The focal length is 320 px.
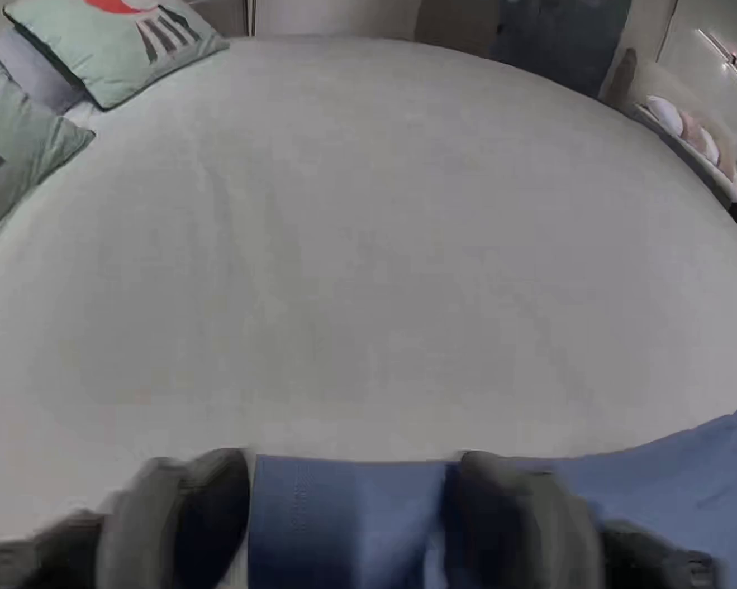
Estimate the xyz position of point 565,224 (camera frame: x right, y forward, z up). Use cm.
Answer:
(16.3, 22.8, 6.0)

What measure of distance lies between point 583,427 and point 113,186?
1.234ft

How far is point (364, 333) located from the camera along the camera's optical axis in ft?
0.48

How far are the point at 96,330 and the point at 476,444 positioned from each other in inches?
7.80

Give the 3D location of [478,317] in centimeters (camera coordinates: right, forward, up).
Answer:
(5.8, 16.0, -1.2)

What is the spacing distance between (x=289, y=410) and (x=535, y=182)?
0.929 feet

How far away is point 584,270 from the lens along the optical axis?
7.75 inches

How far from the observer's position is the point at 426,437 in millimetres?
120

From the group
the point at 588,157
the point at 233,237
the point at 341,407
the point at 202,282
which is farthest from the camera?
the point at 588,157

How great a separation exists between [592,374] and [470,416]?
3.29 inches

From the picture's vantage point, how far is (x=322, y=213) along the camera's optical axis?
0.20 m

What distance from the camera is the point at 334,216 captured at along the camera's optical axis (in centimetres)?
19.6

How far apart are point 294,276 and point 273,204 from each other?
0.217 ft

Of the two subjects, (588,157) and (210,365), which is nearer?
(210,365)

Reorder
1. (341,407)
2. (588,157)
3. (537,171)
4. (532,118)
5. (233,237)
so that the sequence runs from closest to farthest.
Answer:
(341,407) < (233,237) < (537,171) < (588,157) < (532,118)

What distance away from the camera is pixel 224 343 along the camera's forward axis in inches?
5.34

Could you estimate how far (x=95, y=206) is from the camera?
19.2cm

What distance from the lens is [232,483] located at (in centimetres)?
7.4

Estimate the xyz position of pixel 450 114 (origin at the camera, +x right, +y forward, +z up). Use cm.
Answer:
(10.1, 34.5, 22.2)

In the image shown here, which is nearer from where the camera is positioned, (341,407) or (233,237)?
(341,407)

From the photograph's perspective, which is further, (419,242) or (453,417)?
(419,242)

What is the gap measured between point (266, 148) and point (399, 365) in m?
0.22

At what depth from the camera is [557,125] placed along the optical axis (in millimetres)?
413
